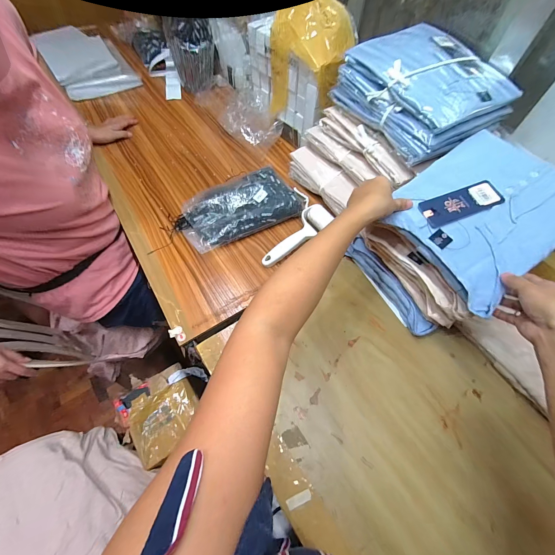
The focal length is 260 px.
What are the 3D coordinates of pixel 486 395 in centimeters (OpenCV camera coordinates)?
(34.8, 19.6, 43.8)

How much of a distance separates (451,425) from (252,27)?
0.950 meters

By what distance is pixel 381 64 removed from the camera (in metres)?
0.466

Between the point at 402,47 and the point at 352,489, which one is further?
the point at 402,47

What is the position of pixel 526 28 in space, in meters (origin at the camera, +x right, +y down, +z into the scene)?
(0.415, -0.415, 0.440)

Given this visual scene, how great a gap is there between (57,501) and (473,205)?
106.1 cm

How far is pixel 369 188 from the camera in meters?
0.363

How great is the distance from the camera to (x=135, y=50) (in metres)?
1.011

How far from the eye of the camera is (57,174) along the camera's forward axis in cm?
46.7

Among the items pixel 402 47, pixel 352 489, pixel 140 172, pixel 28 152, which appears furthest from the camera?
pixel 140 172

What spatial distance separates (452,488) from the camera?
372 millimetres

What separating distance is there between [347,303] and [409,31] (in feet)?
1.836

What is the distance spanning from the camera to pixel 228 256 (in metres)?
0.570

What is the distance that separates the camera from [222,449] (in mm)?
167

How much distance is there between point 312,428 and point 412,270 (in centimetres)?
29.5

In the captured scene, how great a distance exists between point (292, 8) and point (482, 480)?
93.0 cm

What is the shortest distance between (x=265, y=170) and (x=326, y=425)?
1.795ft

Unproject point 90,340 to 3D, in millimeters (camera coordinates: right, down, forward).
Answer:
(-632, 214, 890)

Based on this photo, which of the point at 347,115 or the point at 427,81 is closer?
the point at 427,81

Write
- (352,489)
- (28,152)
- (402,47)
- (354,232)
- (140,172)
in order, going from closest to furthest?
(354,232) → (352,489) → (28,152) → (402,47) → (140,172)

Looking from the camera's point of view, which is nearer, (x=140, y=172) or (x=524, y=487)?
(x=524, y=487)

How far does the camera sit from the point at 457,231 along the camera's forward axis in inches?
14.89

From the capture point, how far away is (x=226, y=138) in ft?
2.553
